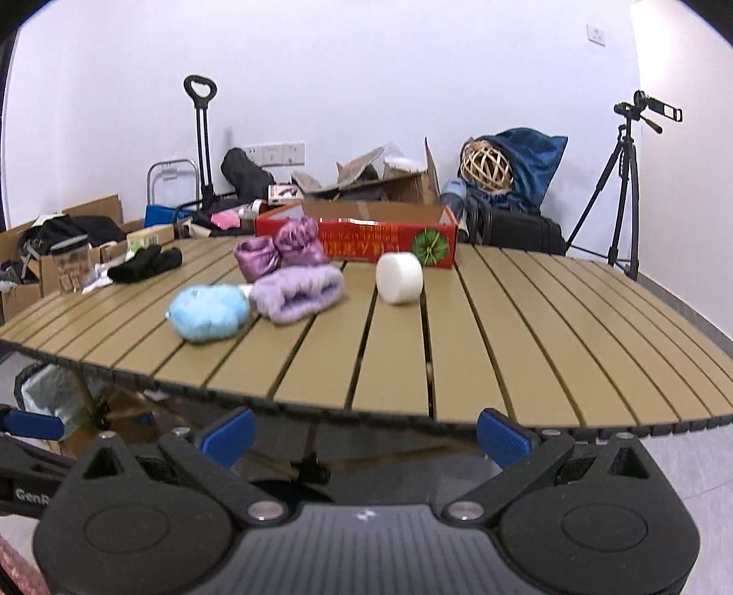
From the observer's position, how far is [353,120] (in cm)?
110.1

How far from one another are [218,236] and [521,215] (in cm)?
84.9

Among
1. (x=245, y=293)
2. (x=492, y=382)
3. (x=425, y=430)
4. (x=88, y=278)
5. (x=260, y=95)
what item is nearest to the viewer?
(x=425, y=430)

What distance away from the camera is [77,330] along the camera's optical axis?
33.1 cm

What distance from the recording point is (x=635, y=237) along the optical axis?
782 mm

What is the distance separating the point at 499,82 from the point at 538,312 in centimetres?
110.9

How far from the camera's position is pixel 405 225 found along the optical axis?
0.502 meters

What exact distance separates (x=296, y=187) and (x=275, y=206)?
0.325 feet

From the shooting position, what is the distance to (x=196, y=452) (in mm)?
77

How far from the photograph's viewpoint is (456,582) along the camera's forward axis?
39 mm

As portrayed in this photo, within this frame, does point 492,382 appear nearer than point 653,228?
Yes

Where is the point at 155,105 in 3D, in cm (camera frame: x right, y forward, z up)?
(-97.6, 107.6, 103.3)

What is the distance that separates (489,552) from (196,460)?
0.069m

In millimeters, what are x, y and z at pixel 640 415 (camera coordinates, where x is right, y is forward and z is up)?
(233, 217, -73)

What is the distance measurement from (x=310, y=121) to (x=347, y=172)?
1.456ft

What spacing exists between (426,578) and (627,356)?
0.383 metres

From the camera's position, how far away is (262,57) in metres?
0.989

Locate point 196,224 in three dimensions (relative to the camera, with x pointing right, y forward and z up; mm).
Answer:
(-508, 878, 313)

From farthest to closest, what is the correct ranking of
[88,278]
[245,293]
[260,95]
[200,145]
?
[260,95], [200,145], [88,278], [245,293]

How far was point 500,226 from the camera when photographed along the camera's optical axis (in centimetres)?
83.5

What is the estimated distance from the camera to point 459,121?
3.470 feet

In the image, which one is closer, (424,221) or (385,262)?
(385,262)
